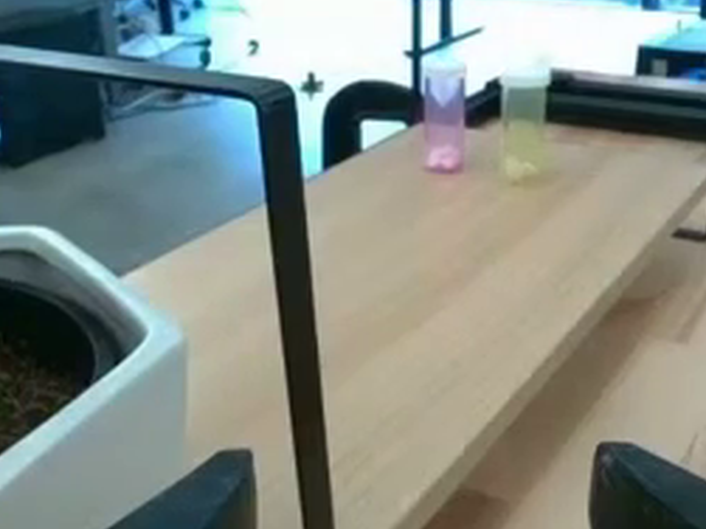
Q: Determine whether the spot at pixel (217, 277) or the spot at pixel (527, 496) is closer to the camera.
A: the spot at pixel (527, 496)
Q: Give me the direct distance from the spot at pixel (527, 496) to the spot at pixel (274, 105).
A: 8.7 in
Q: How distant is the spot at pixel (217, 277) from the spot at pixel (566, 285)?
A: 6.2 in
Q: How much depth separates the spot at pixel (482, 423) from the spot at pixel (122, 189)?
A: 106.6 in
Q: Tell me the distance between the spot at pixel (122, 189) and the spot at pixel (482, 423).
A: 111.8 in
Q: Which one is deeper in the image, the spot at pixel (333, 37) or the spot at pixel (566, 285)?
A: the spot at pixel (333, 37)
